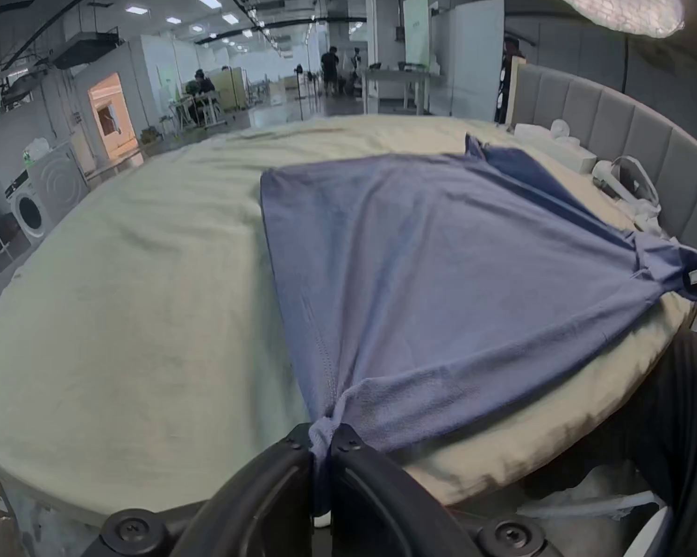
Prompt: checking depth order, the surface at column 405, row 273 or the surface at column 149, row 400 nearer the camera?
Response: The surface at column 149, row 400.

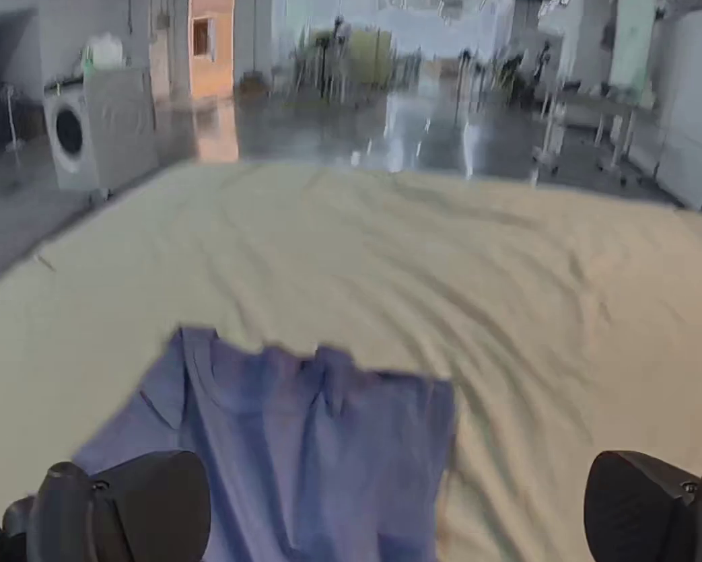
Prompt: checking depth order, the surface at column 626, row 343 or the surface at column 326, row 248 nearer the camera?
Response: The surface at column 626, row 343.

